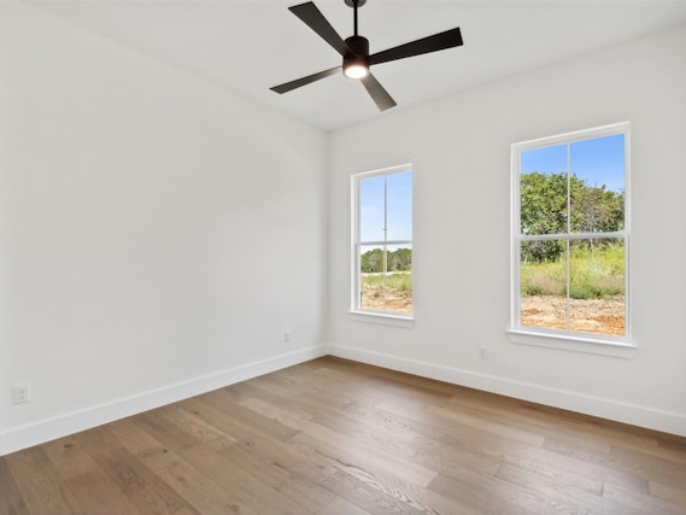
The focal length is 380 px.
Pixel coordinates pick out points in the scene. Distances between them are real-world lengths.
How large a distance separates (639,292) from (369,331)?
98.6 inches

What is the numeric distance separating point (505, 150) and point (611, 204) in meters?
0.95

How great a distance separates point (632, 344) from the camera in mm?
2877

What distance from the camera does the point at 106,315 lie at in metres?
2.83

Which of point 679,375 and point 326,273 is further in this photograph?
point 326,273

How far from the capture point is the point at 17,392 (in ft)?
7.88

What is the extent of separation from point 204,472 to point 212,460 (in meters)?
0.13

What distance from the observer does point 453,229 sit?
3.75 metres

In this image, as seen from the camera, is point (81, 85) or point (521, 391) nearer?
point (81, 85)

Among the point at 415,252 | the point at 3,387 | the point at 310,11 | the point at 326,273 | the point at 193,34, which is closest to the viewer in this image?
the point at 310,11

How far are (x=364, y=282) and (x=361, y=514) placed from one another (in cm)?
290

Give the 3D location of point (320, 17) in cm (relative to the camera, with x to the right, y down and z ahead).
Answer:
(-12, -126, 199)

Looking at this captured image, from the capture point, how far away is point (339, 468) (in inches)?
88.8

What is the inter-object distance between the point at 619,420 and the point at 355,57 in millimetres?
3210

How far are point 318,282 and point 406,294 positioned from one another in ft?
3.71

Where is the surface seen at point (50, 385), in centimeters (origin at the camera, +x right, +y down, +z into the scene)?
(-200, 87, 255)

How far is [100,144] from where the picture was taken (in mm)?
2799

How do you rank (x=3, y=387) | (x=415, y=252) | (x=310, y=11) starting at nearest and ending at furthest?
(x=310, y=11) < (x=3, y=387) < (x=415, y=252)

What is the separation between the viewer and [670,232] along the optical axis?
2.74 metres

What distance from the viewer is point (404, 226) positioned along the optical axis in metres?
4.24

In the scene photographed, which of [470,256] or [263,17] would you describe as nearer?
[263,17]

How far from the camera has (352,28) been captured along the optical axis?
2683 mm

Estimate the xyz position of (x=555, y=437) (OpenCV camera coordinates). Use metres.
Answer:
(1.46, 1.24, 2.66)
